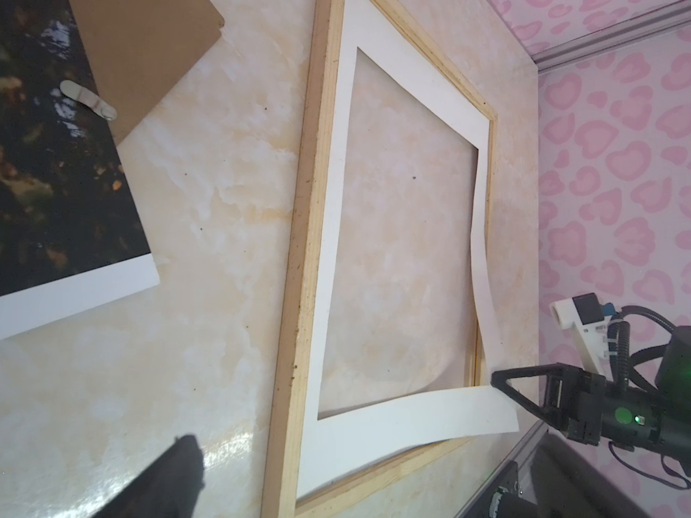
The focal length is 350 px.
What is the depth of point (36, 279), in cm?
16.3
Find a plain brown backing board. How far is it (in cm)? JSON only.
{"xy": [150, 23], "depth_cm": 19.9}
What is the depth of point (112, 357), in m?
0.186
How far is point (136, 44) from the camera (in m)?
0.194
